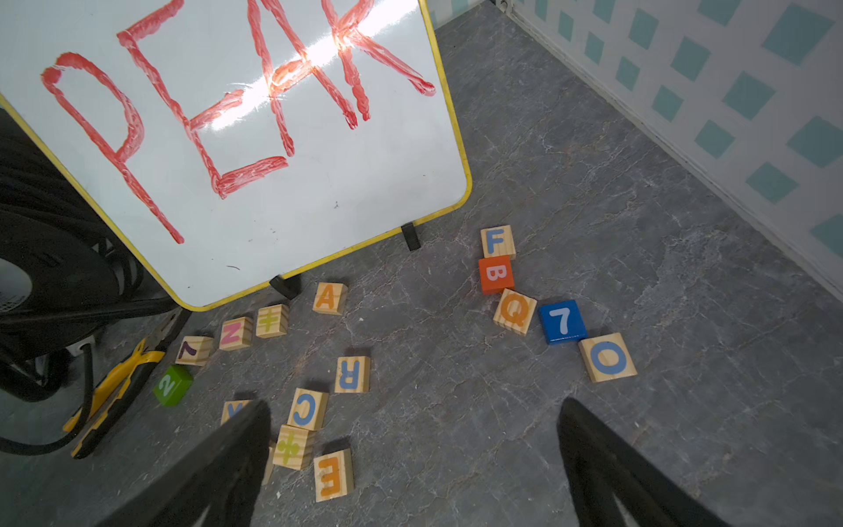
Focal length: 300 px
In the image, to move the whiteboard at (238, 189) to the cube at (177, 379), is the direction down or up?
Down
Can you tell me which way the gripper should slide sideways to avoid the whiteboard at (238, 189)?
Right
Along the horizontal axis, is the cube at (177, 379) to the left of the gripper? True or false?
True
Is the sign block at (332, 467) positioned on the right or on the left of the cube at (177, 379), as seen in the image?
Right
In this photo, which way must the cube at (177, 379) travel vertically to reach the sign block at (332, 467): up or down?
Down
